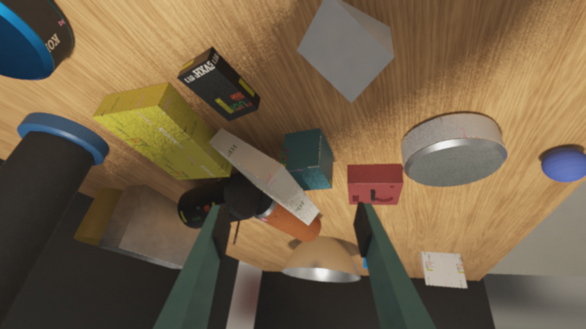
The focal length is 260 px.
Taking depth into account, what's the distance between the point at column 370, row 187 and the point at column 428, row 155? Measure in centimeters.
9.2 centimetres
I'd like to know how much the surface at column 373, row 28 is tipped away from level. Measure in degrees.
90 deg
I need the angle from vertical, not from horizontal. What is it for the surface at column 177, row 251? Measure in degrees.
0 deg
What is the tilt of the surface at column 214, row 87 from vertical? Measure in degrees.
90 deg
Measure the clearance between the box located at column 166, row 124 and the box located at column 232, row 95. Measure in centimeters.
2.8 centimetres
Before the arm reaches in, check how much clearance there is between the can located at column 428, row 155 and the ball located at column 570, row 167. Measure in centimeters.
5.2 centimetres
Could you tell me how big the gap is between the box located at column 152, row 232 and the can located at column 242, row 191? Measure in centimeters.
7.9 centimetres
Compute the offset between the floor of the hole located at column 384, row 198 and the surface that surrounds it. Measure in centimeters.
0.5 centimetres
